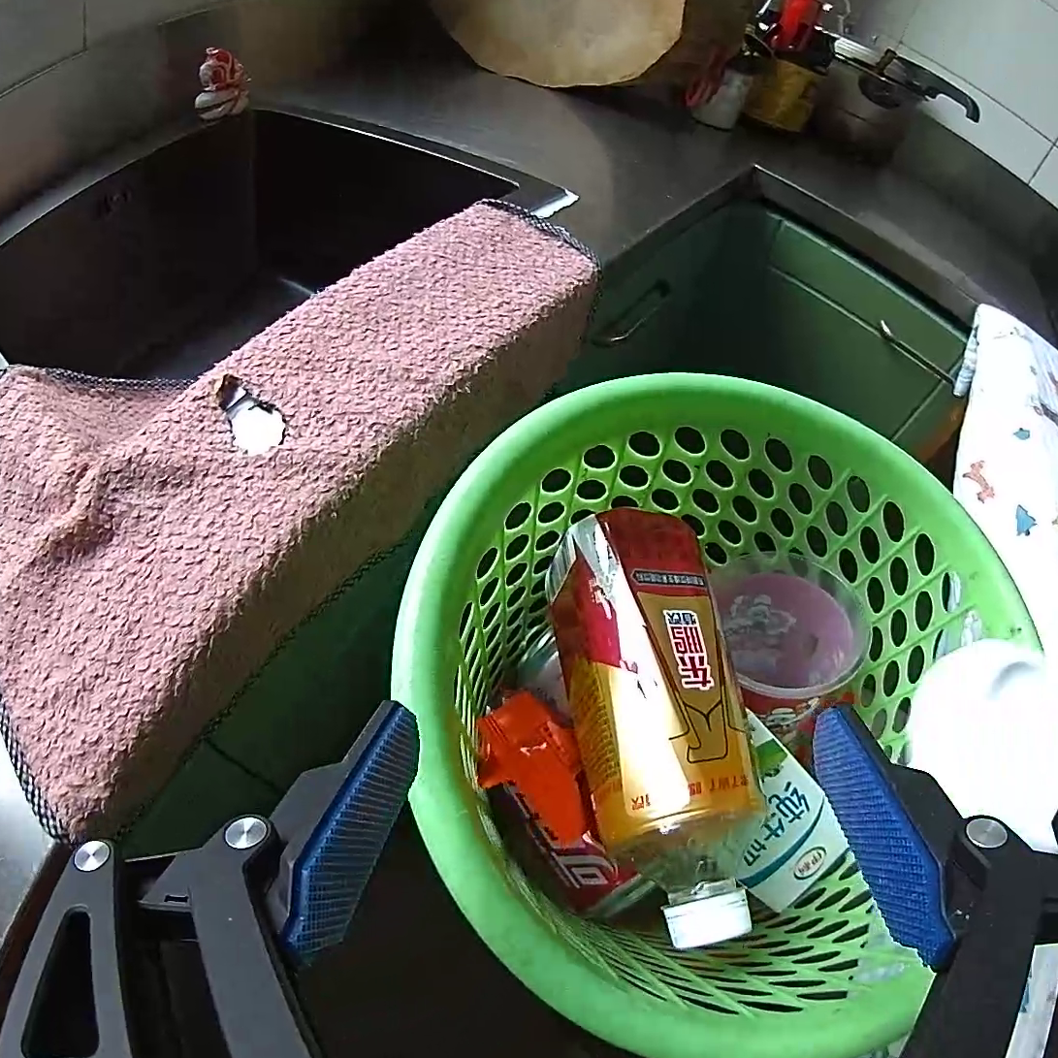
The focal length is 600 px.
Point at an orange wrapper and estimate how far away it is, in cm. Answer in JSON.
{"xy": [530, 769], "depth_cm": 21.9}
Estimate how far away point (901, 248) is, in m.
0.54
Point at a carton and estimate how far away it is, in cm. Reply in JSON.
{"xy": [783, 832], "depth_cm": 26.7}
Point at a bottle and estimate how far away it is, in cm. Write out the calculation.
Location: (652, 691)
Edge pixels: (579, 746), (742, 707)
Apparent span = √((742 − 579)² + (746 − 707)²) = 168 px
Physical span ≈ 6.4 cm
Distance from the camera = focal length × physical span / apparent span = 600 × 6.4 / 168 = 22.9 cm
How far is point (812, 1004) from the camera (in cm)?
14.7
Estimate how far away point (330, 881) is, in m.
0.07
